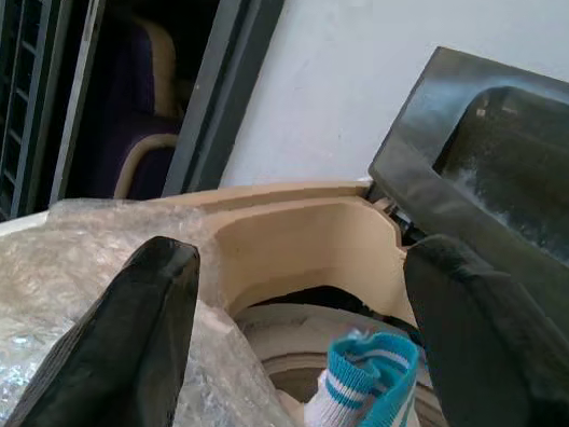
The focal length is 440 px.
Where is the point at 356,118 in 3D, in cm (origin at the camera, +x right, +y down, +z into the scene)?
(10.2, -13.7, 63.3)

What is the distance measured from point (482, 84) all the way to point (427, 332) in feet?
1.14

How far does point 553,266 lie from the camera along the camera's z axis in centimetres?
35.4

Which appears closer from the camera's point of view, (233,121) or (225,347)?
(225,347)

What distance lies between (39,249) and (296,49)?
0.59 meters

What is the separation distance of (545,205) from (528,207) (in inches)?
0.50

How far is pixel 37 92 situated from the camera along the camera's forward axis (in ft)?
3.94

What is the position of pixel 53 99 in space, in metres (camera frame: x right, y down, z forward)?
(-0.683, -0.336, 1.263)

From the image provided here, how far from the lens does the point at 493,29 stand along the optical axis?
1.725 feet

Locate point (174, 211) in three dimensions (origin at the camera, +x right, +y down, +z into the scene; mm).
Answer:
(-63, -1, 245)

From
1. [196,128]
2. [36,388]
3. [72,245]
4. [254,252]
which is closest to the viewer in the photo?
[36,388]

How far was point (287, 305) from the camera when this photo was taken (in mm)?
423

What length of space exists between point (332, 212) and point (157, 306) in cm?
34.6

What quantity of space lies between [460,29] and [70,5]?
1.07 metres

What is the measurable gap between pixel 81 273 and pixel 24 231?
4.4 centimetres

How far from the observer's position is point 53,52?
1.21m

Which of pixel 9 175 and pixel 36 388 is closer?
pixel 36 388

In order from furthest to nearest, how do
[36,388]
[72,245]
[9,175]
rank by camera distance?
[9,175], [72,245], [36,388]

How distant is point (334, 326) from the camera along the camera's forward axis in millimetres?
440

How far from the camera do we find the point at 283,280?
0.39 m

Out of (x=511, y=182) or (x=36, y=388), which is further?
(x=511, y=182)

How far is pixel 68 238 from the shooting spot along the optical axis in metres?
0.19

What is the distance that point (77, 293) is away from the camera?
0.532 feet
